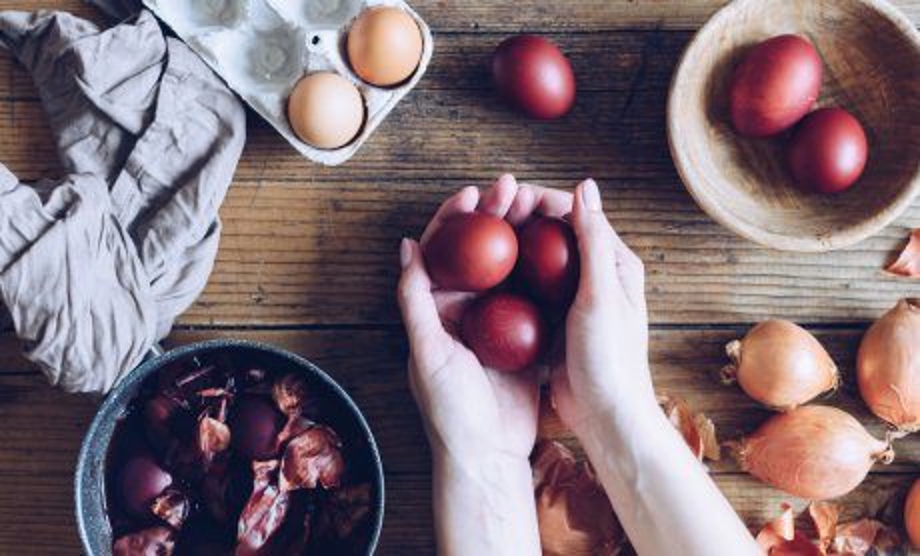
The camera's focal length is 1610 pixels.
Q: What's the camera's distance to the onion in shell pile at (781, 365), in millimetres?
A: 955 millimetres or so.
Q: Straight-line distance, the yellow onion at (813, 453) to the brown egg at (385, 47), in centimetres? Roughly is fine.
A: Around 35 centimetres, point to point.
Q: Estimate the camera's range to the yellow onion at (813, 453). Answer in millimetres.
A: Depth: 954 millimetres.
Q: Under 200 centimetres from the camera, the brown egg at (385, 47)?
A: yep
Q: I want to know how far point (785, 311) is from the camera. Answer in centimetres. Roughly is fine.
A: Depth: 100 centimetres.
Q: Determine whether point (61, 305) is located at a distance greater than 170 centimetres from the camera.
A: nope
